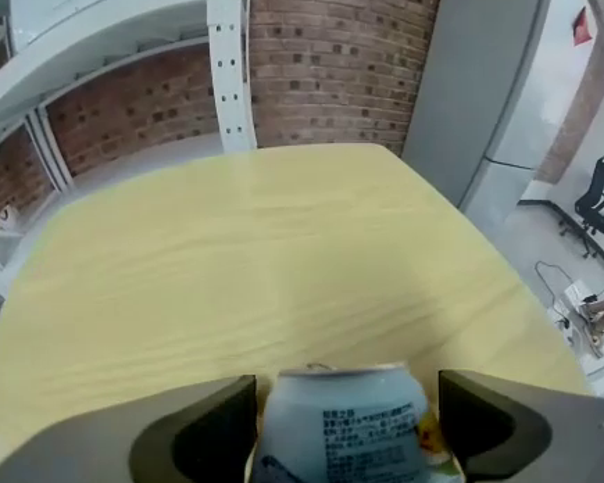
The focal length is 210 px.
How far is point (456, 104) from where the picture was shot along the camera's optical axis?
2.153 feet

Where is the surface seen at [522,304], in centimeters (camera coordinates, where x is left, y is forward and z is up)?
(-19.0, 11.5, -4.9)

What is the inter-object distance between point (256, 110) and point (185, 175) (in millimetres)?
779

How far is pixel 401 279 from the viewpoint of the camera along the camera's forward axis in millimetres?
142

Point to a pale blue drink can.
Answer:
[349,480]

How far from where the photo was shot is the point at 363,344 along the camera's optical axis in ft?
0.36

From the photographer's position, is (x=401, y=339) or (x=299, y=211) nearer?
(x=401, y=339)

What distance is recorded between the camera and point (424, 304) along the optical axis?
0.411ft

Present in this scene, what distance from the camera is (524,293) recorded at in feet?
0.40

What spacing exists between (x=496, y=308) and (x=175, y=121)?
1126mm

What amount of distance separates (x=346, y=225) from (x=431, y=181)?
964 millimetres

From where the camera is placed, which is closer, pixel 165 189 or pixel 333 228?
pixel 333 228

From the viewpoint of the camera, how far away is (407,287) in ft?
0.45

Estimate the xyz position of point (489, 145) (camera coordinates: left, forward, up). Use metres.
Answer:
(-0.661, 0.562, 0.390)

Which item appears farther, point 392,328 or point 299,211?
point 299,211

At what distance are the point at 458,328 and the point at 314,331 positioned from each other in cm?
10.1

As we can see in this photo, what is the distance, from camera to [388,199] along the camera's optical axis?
0.707 feet

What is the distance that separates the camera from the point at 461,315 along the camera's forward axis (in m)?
0.12
